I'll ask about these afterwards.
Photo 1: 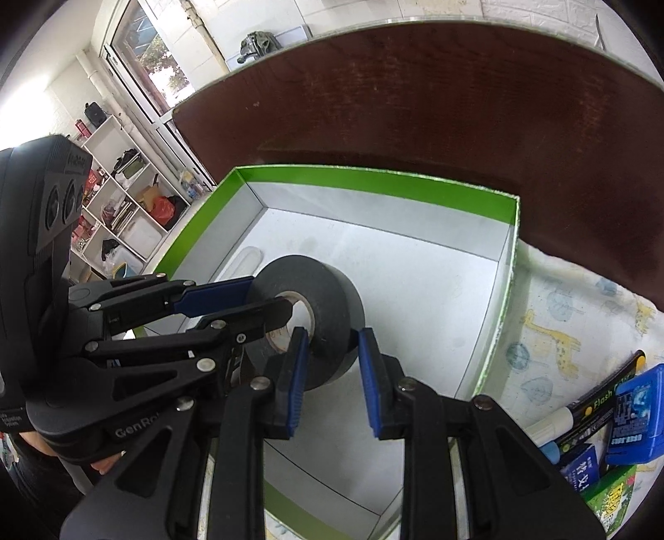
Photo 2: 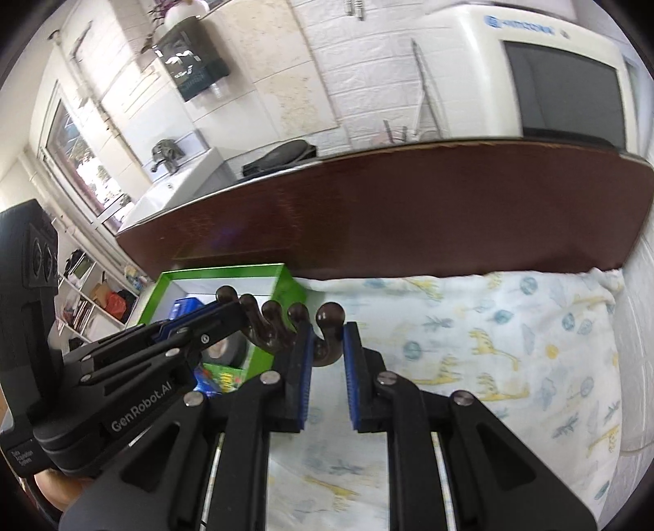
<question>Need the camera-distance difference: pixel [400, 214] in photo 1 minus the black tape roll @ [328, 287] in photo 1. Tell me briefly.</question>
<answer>By about 0.064 m.</answer>
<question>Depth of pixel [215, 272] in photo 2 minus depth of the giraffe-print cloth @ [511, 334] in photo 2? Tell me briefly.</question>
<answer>0.132 m behind.</answer>
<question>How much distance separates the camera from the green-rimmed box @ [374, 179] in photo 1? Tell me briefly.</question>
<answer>Roughly 0.172 m.</answer>
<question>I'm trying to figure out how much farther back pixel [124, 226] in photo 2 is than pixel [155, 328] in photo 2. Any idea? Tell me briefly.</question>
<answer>0.586 m more distance.</answer>
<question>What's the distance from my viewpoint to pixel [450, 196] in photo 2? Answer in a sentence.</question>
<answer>The depth is 0.174 m.</answer>
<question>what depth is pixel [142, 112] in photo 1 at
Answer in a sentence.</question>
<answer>I'd say 1.273 m.</answer>
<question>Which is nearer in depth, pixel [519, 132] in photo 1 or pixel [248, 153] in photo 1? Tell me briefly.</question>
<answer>Looks like pixel [519, 132] in photo 1.</answer>
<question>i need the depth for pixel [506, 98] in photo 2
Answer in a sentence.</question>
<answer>That's 0.131 m.</answer>
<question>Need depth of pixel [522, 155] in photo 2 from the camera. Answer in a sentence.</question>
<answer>It's roughly 0.126 m from the lens.</answer>
